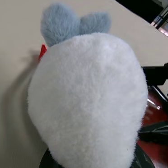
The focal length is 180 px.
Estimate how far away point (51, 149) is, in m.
0.063
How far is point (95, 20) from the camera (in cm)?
8.2
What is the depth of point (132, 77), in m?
0.065
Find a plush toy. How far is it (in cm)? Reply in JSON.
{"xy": [88, 114], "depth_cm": 5.7}
